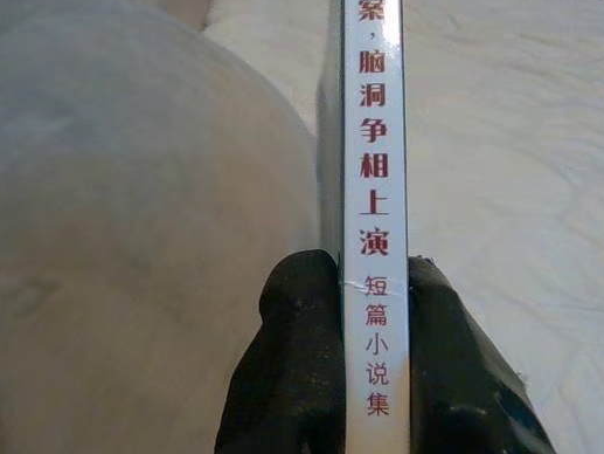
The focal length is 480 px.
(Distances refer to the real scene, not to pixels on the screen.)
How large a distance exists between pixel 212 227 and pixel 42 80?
109 mm

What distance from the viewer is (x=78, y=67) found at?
0.250 meters

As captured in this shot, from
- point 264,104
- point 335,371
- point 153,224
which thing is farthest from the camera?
point 264,104

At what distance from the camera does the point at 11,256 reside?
0.168m

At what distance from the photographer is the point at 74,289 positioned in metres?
0.168

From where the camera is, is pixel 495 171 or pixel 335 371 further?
pixel 495 171

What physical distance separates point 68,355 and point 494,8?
897mm

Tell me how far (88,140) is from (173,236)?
0.193 ft

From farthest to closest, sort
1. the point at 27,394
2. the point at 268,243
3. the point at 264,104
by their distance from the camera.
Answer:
the point at 264,104 > the point at 268,243 > the point at 27,394

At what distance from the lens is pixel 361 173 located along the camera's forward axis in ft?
0.239

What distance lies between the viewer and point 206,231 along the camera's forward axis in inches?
8.45

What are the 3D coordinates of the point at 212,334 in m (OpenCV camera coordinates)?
(-0.035, 0.041, 0.184)

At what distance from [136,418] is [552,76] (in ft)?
2.210

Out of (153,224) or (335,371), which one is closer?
(335,371)

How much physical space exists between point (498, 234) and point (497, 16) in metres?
0.560

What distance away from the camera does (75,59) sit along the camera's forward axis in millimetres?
254

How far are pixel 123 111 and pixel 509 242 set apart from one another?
12.57 inches

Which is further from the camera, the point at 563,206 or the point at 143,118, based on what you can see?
the point at 563,206

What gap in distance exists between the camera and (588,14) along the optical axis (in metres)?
0.795

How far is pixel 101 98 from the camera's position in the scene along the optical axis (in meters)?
0.237

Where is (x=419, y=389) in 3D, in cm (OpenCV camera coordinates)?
(1.6, 2.1, 6.1)

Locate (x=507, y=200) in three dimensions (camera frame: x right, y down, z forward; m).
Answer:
(0.195, -0.025, 0.443)

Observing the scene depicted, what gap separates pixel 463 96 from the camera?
0.599 m
